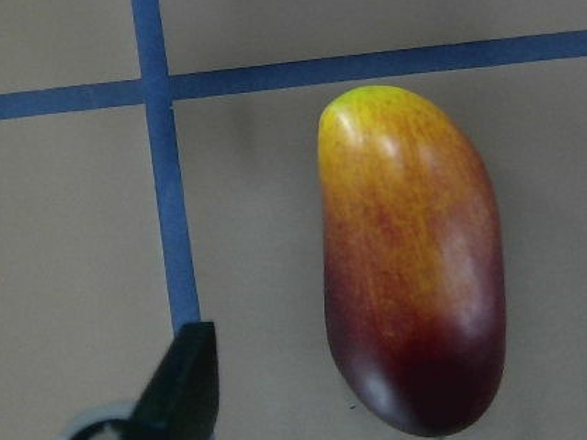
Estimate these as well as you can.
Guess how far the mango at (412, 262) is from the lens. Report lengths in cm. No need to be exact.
From where the picture was taken, the mango at (412, 262) is about 20 cm away.
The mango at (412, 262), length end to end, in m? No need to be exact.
Taking its longest dimension, the mango at (412, 262) measures about 0.11 m.
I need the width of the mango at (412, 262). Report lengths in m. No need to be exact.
The estimated width of the mango at (412, 262) is 0.06 m.
